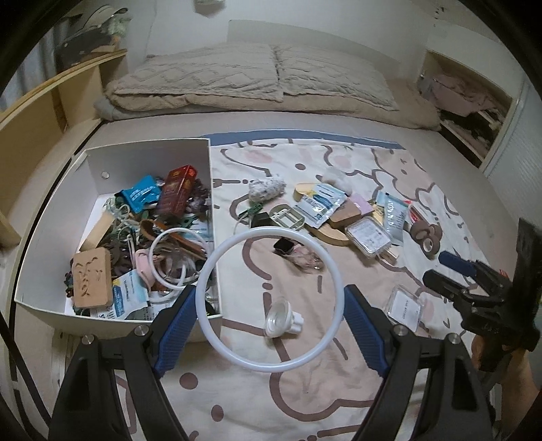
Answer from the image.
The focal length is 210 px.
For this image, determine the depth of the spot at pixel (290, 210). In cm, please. 36.4cm.
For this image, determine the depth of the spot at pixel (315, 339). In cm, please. 24.5cm.
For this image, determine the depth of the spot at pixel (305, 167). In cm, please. 46.8cm.
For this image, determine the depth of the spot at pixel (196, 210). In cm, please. 32.3cm.
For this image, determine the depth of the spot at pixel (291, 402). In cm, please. 18.6cm.
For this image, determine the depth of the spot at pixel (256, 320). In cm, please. 25.7cm.
